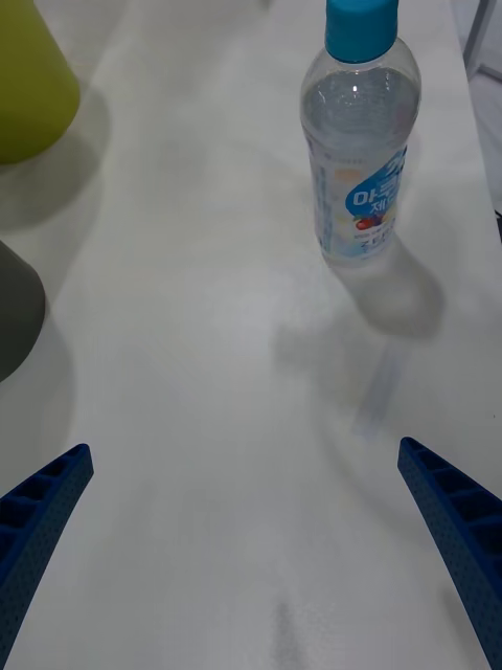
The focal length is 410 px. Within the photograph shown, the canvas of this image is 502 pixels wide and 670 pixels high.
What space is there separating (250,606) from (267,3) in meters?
0.62

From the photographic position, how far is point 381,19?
17.0 centimetres

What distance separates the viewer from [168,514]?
333 mm

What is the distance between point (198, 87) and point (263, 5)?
0.13m

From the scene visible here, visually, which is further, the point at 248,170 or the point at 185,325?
the point at 248,170

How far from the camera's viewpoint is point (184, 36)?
0.49m

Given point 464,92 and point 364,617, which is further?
point 464,92

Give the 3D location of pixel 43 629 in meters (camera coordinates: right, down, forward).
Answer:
(-0.166, 0.236, 0.328)

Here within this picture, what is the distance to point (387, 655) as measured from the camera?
10.87 inches

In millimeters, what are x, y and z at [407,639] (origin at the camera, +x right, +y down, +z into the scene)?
(107, 205, 276)

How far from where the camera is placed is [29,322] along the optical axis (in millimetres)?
393

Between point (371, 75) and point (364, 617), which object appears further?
point (364, 617)

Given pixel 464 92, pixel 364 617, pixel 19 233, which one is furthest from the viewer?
pixel 19 233

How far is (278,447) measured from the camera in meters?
0.33

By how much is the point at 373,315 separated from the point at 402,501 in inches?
5.75

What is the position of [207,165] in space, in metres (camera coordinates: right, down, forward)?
(-0.044, -0.178, 0.426)

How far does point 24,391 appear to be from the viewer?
1.295ft

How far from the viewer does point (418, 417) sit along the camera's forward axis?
1.031 feet

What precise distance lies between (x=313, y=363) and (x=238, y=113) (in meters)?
0.29

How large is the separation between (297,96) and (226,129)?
81mm

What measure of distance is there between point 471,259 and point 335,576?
27.2 cm

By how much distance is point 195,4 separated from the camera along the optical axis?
50.3 cm

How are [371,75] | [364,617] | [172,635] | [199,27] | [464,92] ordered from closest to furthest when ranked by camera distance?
1. [371,75]
2. [364,617]
3. [172,635]
4. [464,92]
5. [199,27]
